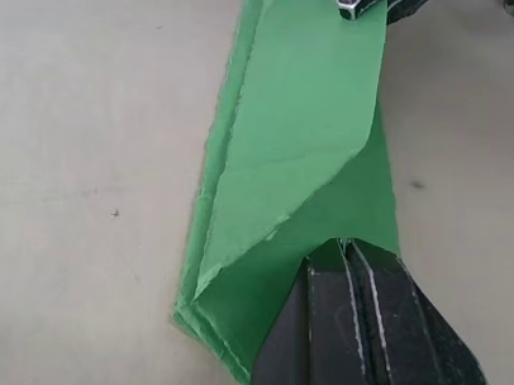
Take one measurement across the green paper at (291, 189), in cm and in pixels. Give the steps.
Physical size ~ 4.4 cm
Opposite edges: (204, 172), (394, 210)
Size in the image = sqrt((394 - 204)**2 + (210 - 172)**2) = 194 px
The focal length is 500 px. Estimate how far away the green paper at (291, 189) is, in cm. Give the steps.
Depth = focal length * physical size / size in the image = 500 * 4.4 / 194 = 11.3 cm
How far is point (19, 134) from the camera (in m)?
0.106
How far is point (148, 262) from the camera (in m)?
0.096
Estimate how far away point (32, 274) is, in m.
0.091
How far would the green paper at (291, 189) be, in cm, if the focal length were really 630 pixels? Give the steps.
Depth = focal length * physical size / size in the image = 630 * 4.4 / 194 = 14.3 cm
